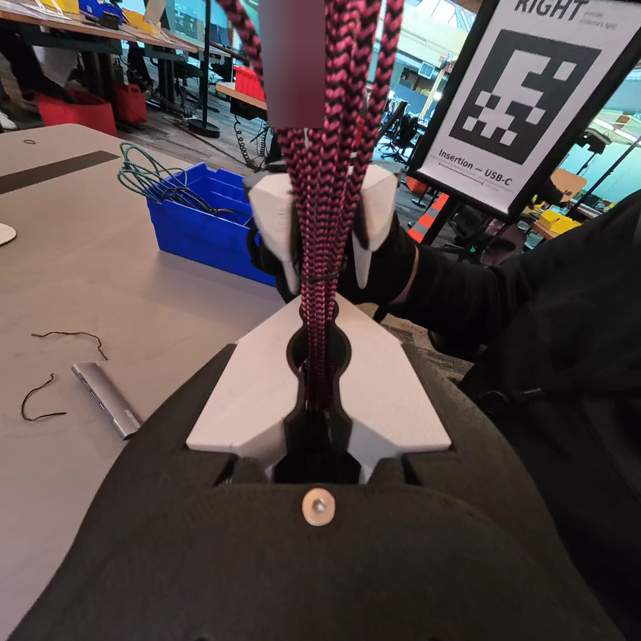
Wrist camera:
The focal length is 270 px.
Please identify which of the grey table @ [86, 277] and the grey hub @ [107, 399] is nearest the camera. The grey hub.
Estimate the camera's range to the blue bin @ [208, 222]. 424 mm.
camera to the stand @ [520, 104] distance pls 455 mm.
Now find how far the blue bin @ [208, 222] is from point [382, 79]. 423 mm.
Camera distance of point [5, 374]? 272 mm.
